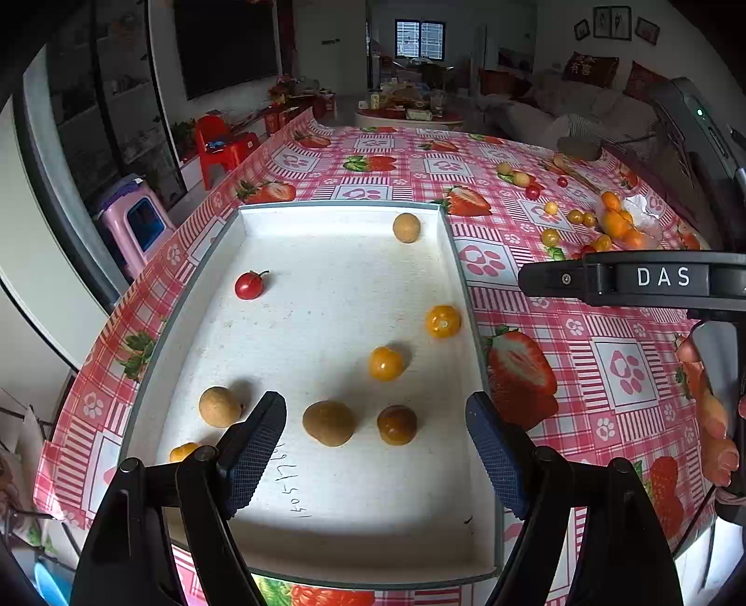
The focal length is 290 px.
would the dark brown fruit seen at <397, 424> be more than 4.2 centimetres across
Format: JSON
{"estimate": false}

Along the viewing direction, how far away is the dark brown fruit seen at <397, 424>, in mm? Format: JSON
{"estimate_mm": 144}

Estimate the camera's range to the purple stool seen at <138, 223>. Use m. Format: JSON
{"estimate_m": 0.936}

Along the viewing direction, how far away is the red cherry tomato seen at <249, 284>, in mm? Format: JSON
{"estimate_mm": 212}

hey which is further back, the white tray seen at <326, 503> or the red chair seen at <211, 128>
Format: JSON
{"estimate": "red chair"}

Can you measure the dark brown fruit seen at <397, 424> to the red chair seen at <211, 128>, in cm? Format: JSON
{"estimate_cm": 224.3}

